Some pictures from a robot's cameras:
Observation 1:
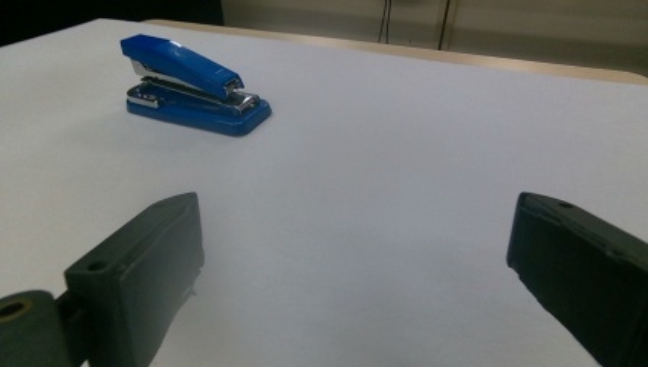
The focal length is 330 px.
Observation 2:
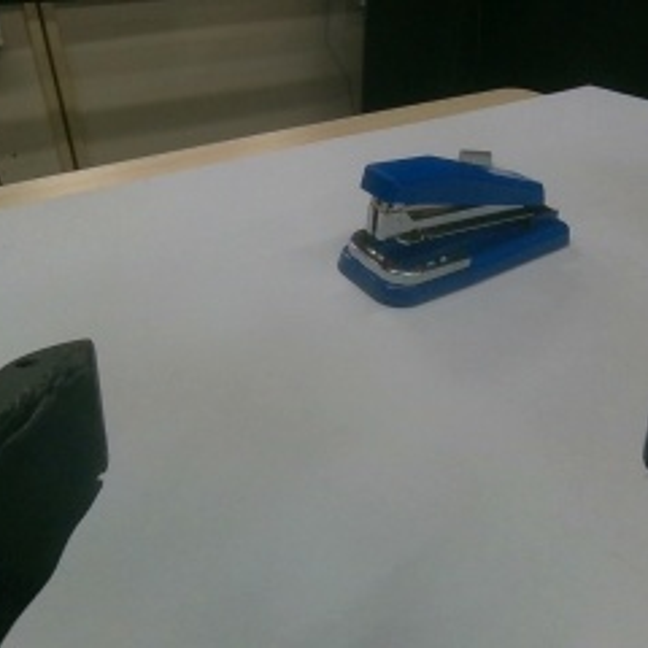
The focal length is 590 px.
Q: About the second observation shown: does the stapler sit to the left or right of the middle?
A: right
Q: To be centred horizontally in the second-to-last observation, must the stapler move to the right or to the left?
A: right
